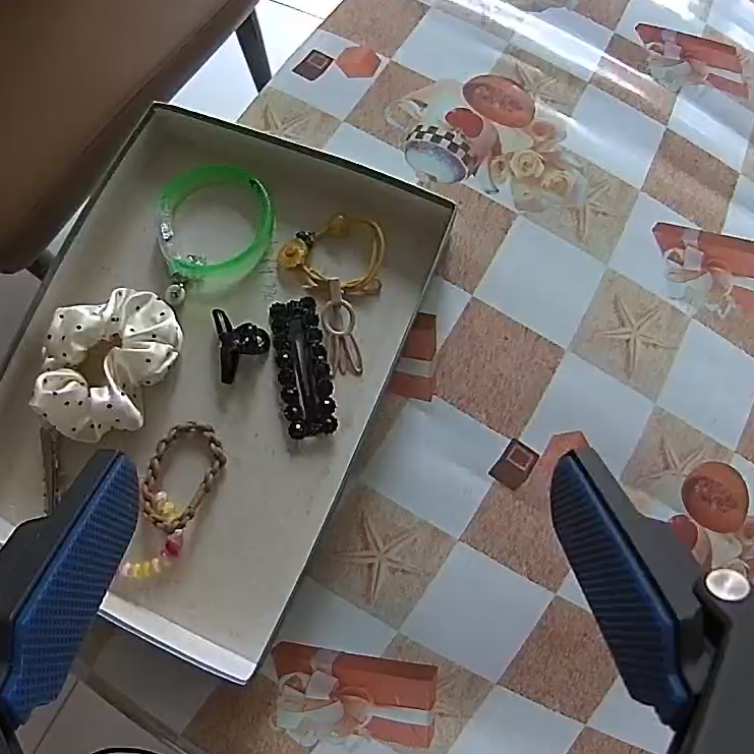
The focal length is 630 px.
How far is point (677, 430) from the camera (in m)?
0.338
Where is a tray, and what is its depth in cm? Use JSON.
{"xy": [215, 607], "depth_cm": 31.8}
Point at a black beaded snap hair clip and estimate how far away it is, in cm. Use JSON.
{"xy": [294, 323], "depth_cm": 36.4}
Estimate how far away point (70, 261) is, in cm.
36.4
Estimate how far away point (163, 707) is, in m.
0.297
